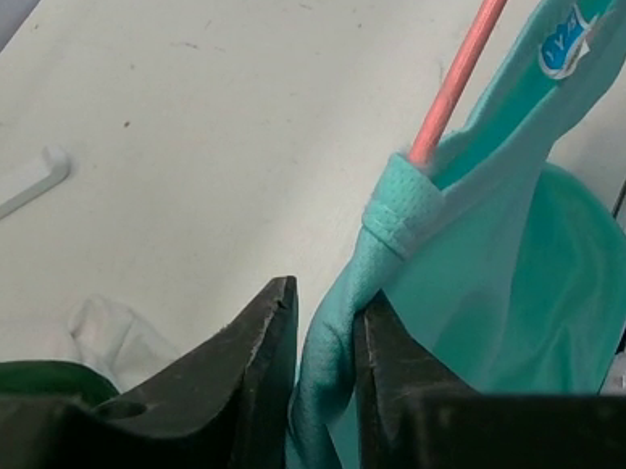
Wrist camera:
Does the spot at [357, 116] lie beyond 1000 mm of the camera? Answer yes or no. no
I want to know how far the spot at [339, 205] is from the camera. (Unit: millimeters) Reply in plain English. Looking through the camera, the spot at [339, 205] is about 592 mm away.
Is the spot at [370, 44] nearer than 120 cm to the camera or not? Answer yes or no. yes
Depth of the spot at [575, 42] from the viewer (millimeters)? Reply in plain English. The distance between the lens and the spot at [575, 42] is 182 mm.
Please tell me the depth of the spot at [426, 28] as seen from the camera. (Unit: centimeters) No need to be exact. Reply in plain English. The camera is separated from the spot at [426, 28] by 64 cm.
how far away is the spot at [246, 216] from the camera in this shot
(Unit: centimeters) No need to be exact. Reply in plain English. In this image, the depth of the spot at [246, 216] is roughly 61 cm.
